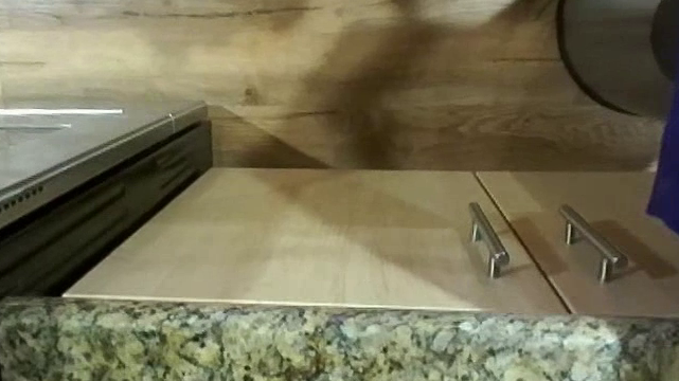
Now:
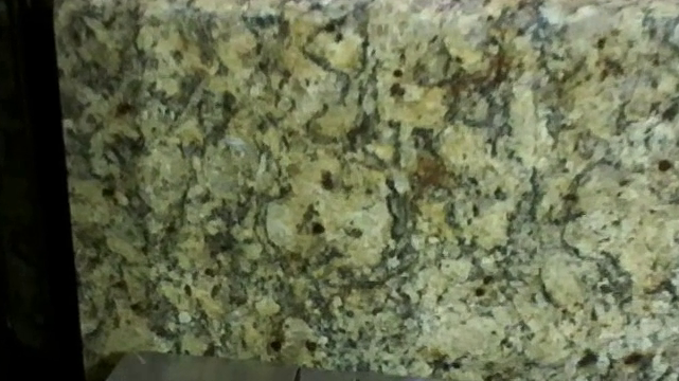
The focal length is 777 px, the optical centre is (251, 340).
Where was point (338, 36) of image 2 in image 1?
[202, 344]
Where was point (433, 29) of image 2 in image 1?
[268, 340]
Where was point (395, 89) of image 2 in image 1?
[246, 378]
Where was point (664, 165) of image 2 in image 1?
out of view
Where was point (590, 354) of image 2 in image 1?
out of view
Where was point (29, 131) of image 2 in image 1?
out of view
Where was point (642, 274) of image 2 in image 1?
out of view
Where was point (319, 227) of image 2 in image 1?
out of view
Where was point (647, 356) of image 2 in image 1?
out of view
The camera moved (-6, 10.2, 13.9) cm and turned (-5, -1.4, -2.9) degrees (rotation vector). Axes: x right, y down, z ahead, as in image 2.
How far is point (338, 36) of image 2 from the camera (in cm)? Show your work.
In image 1: (202, 344)
Lens distortion: small
With the camera's turn undone = (202, 344) rotated by (5, 1.4, 2.9) degrees = (222, 274)
Parallax in y = 274 - 36 = 238 px
Pixels from centre = 274 - 340 = -66 px
Depth = (focal length * move down - pixels from centre * move ahead) / parallax = (777 * 10.2 - (-66) * 13.9) / 238 = (7925.4 - (-917.4)) / 238 = 8842.8 / 238 = 37.2 cm
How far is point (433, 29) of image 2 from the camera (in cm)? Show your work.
In image 1: (268, 340)
Lens distortion: small
With the camera's turn undone = (268, 340) rotated by (5, 1.4, 2.9) degrees = (289, 273)
Parallax in y = 273 - 29 = 244 px
Pixels from centre = 273 - 340 = -67 px
Depth = (focal length * move down - pixels from centre * move ahead) / parallax = (777 * 10.2 - (-67) * 13.9) / 244 = (7925.4 - (-931.3)) / 244 = 8856.7 / 244 = 36.3 cm
